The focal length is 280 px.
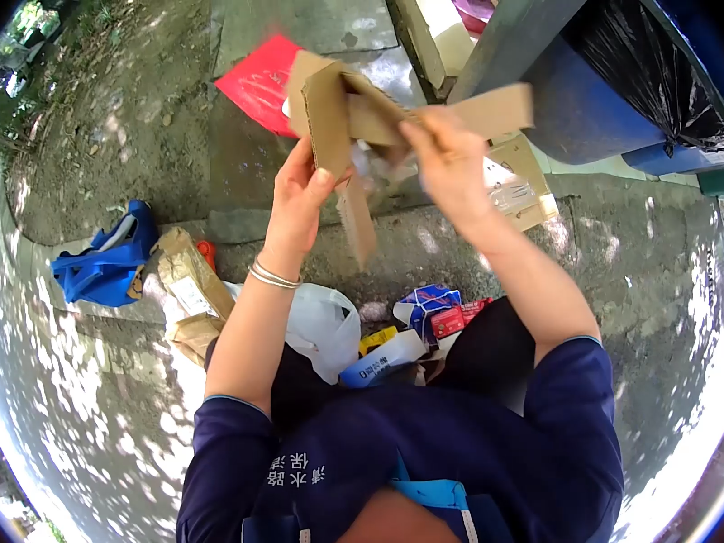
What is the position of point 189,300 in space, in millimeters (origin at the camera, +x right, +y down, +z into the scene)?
(-390, 67, 543)

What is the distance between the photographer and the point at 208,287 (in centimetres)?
54.4

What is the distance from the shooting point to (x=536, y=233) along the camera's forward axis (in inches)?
24.68

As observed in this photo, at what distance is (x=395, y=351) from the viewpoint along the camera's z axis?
1.711 ft

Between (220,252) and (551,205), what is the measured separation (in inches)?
30.49

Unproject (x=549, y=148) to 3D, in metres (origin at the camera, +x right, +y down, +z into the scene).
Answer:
(0.497, -0.324, 0.562)

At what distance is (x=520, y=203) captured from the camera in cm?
50.6

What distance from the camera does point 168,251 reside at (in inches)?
20.76

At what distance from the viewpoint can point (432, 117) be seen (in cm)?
22.7

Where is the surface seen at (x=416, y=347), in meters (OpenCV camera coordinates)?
(0.107, 0.148, 0.526)

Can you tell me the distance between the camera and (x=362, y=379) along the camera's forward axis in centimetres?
50.1

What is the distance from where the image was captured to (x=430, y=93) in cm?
61.4

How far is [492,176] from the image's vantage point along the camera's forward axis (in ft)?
1.688
